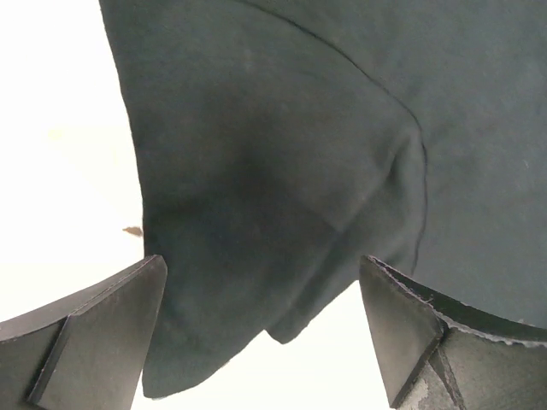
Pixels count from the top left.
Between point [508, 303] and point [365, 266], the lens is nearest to point [365, 266].
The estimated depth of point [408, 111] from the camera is 15.2 centimetres.
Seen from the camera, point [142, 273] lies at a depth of 12.2 centimetres.
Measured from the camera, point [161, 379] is 17.4 centimetres away.
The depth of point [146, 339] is 12.6 centimetres.
